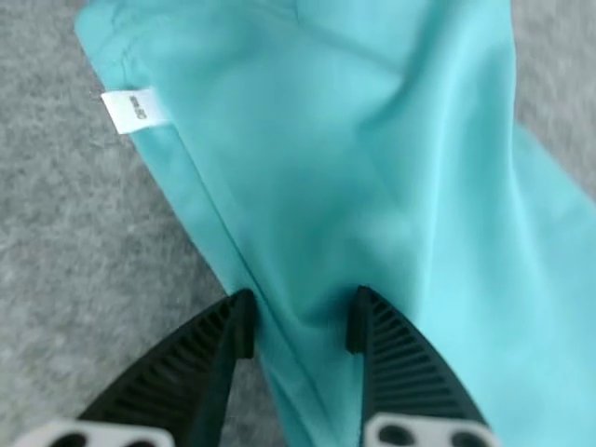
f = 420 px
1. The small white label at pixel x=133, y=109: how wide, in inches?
0.7 inches
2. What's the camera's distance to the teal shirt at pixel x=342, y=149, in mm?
144 millimeters
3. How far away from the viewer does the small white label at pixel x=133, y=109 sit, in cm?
13.9 centimeters
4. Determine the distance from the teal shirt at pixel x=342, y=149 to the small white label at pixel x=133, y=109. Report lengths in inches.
2.8 inches
